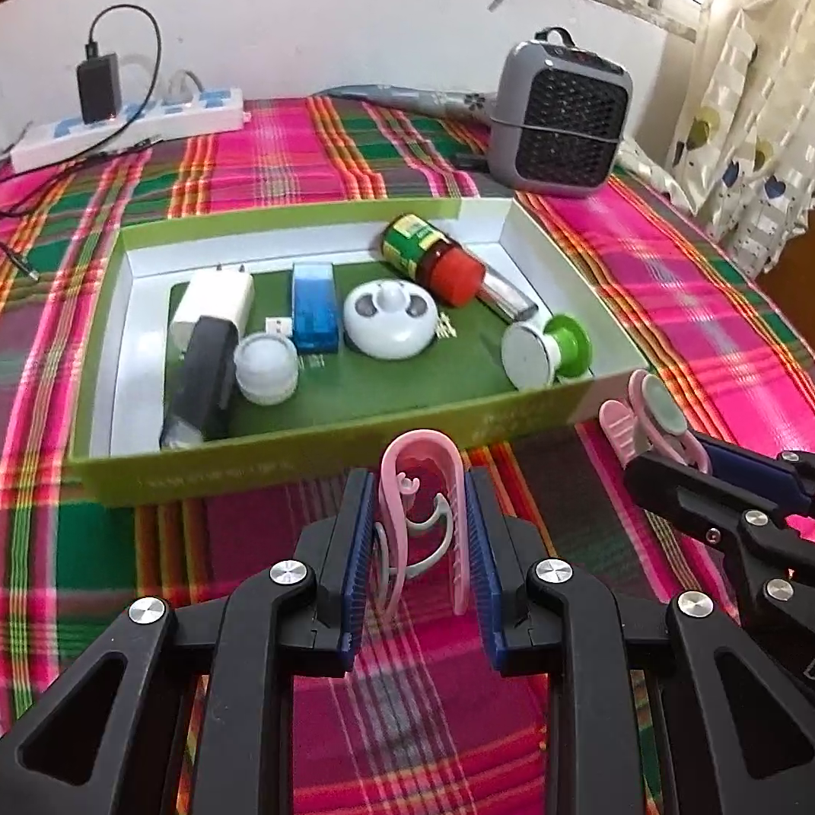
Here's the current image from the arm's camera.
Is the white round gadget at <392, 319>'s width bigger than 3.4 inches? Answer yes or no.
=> no
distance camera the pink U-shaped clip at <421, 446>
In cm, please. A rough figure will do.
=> approximately 12 centimeters
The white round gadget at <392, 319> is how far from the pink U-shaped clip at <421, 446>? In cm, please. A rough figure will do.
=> approximately 10 centimeters
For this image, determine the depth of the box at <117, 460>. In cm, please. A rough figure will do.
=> approximately 13 centimeters
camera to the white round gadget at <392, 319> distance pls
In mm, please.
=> approximately 216 millimeters
